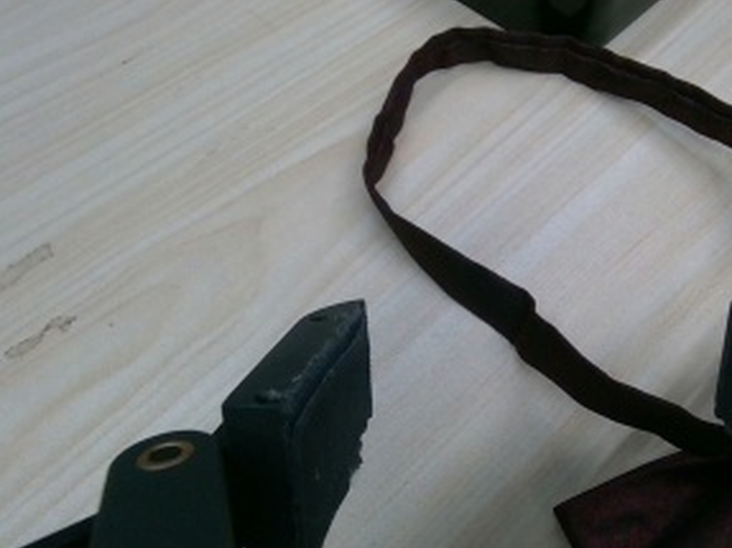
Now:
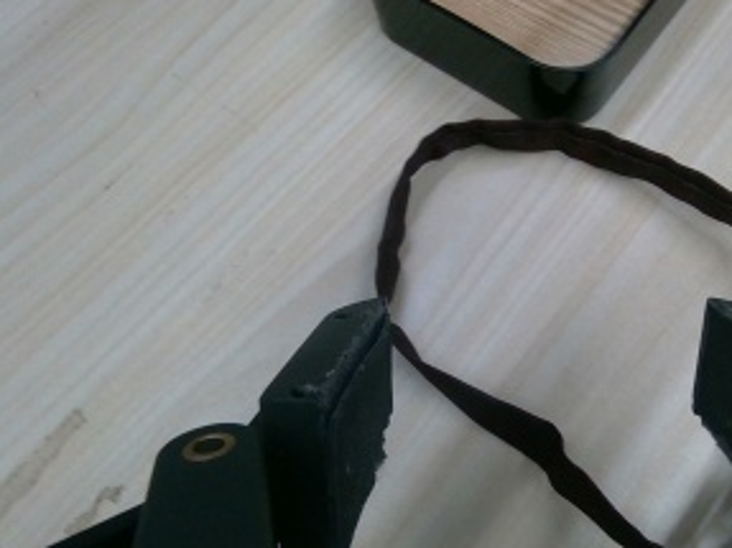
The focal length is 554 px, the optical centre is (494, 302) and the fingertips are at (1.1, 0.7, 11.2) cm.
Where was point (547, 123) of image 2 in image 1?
[552, 39]
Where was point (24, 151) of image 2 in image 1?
[53, 26]
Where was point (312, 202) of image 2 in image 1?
[318, 93]
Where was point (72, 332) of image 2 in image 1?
[60, 177]
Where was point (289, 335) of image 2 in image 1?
[273, 201]
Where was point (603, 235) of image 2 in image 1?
[596, 147]
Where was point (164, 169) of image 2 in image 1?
[182, 53]
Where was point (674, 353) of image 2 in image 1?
[658, 254]
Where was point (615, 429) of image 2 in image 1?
[592, 316]
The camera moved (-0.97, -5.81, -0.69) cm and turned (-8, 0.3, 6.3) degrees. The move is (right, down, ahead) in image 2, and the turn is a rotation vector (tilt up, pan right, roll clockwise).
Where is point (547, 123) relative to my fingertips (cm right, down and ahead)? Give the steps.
In image 1: (552, 39)
Lens distortion: small
With the camera's turn undone = (552, 39) rotated by (8, -0.3, -6.3) degrees = (518, -68)
Shift in y = -68 - 123 = -191 px
Pixels from centre = -68 - 302 = -370 px
Depth = (focal length × move down - pixels from centre × move ahead) / shift = (554 × (-5.81) - (-370) × (-0.69)) / (-191) = (-3218.74 - 255.3) / (-191) = -3474.04 / (-191) = 18.2 cm
Right of the camera = (x - centre x) × depth / focal length = (547 - 494) × 18.2 / 554 = 1.7 cm
Down from the camera = (y - centre y) × depth / focal length = (123 - 302) × 18.2 / 554 = -5.9 cm
Offset = (right, down, depth) - fingertips = (1.7, -5.9, 18.2) - (1.1, 0.7, 11.2) = (0.6, -6.6, 7.0) cm
Between the fingers? no
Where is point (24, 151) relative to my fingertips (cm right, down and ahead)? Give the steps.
In image 1: (53, 26)
Lens distortion: small
With the camera's turn undone = (53, 26) rotated by (8, -0.3, -6.3) degrees = (-21, -23)
Shift in y = -23 - 151 = -174 px
Pixels from centre = -23 - 302 = -325 px
Depth = (focal length × move down - pixels from centre × move ahead) / shift = (554 × (-5.81) - (-325) × (-0.69)) / (-174) = (-3218.74 - 224.25) / (-174) = -3442.99 / (-174) = 19.8 cm
Right of the camera ≈ -17.0 cm
Down from the camera ≈ -5.5 cm
Offset = (right, down, depth) - fingertips = (-17.0, -5.5, 19.8) - (1.1, 0.7, 11.2) = (-18.1, -6.2, 8.6) cm
Between the fingers? no
